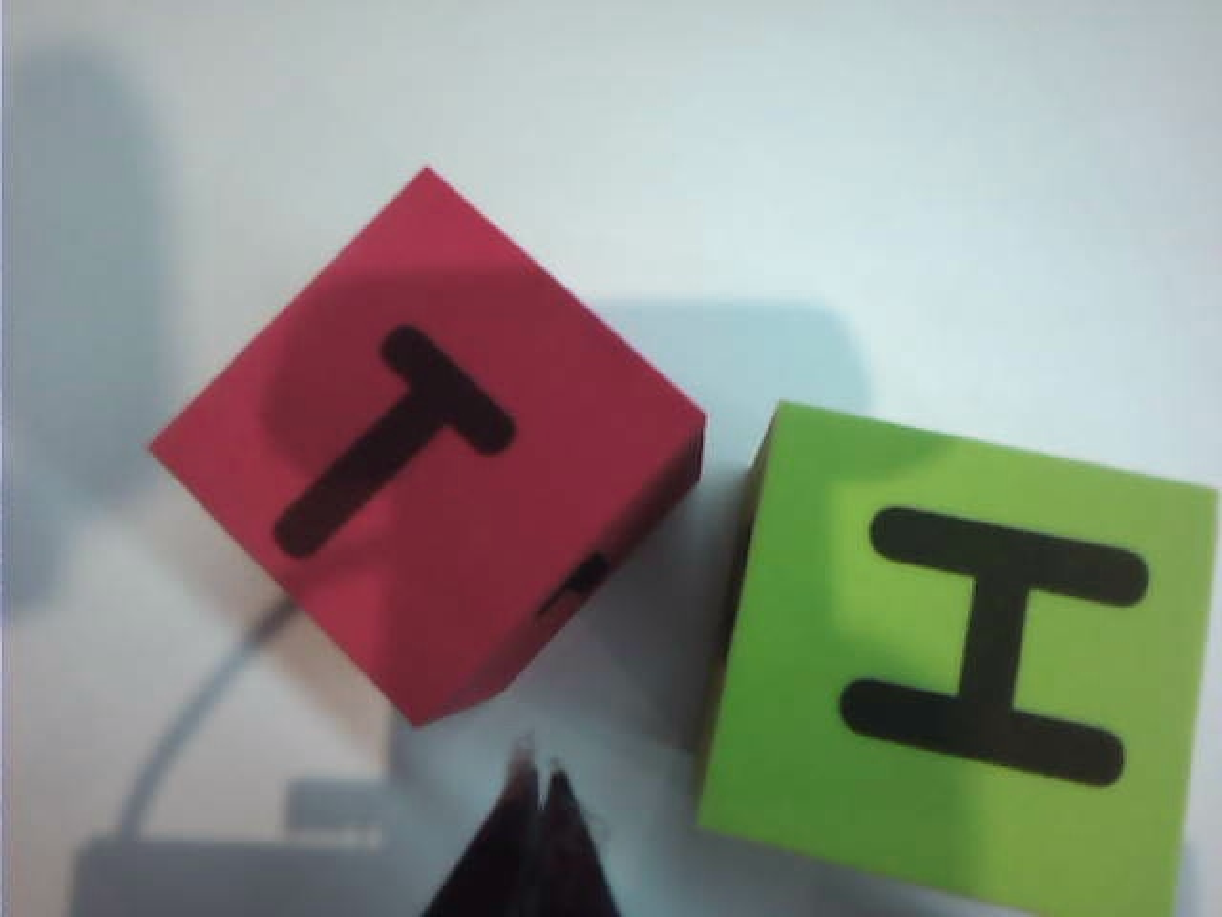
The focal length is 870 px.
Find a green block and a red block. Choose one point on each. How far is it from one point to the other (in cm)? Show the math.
Green block: pixel (957, 711), depth ~ 9.7 cm
Red block: pixel (434, 447), depth ~ 10.6 cm
Offset in the image plane ~ 6.7 cm
Depth offset = 10.6 - 9.7 = 0.9 cm
Straight-line distance = sqrt(offset in the image plane**2 + depth offset**2) = sqrt(6.7**2 + 0.9**2) = 6.8 cm
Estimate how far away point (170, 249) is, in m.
0.168
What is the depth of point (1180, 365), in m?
0.152
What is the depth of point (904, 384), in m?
0.155
